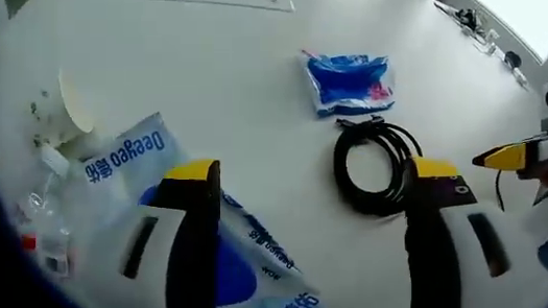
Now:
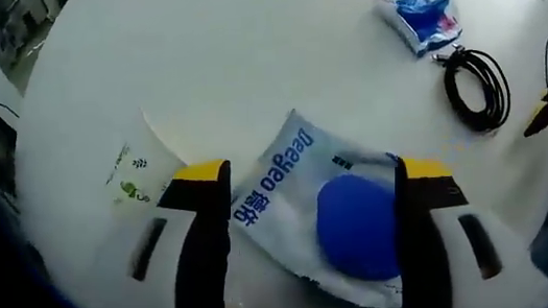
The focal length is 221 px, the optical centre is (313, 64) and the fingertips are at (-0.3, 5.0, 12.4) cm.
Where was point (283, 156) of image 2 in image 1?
[132, 144]
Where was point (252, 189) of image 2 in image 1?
[103, 156]
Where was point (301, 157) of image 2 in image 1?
[146, 152]
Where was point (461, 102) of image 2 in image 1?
[346, 176]
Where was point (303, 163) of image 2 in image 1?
[148, 159]
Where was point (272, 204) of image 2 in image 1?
[113, 177]
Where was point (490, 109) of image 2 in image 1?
[389, 194]
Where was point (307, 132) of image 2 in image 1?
[162, 137]
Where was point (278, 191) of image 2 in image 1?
[120, 170]
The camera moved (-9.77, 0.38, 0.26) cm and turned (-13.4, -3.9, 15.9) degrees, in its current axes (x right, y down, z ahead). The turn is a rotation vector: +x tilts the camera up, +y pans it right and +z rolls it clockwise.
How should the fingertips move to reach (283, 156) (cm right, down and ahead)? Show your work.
In image 1: (132, 144)
Lens distortion: too large to triangulate
Depth ≈ 14.9 cm
Right of the camera ≈ -2.2 cm
Down from the camera ≈ 6.7 cm
From the fingertips = (right, down, depth) - fingertips = (-2.2, 6.7, 14.9) - (-0.3, 5.0, 12.4) = (-1.9, 1.7, 2.5) cm
Between the fingers? no
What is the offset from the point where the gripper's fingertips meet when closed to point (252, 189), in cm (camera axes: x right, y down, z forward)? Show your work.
In image 1: (103, 156)
Lens distortion: too large to triangulate
Depth ≈ 13.3 cm
Right of the camera ≈ -4.3 cm
Down from the camera ≈ 8.8 cm
From the fingertips = (right, down, depth) - fingertips = (-4.3, 8.8, 13.3) - (-0.3, 5.0, 12.4) = (-4.0, 3.8, 0.9) cm
Between the fingers? no
